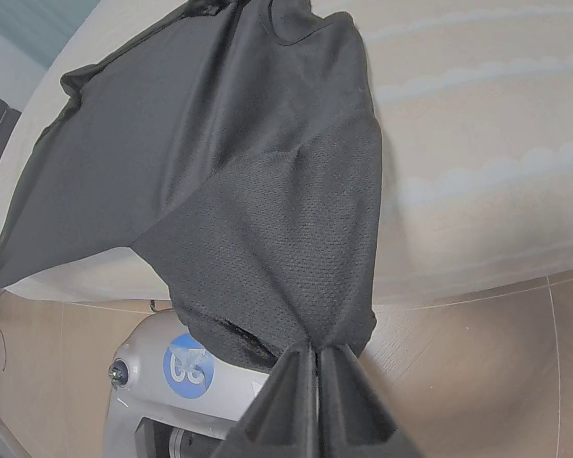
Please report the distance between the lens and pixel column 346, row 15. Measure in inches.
7.5

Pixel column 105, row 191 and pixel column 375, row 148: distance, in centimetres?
26.5

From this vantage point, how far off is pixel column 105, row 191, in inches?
9.9

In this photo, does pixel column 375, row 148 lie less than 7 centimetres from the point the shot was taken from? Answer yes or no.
No

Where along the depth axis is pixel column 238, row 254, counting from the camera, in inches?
5.5

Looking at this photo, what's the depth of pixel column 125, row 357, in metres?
0.406

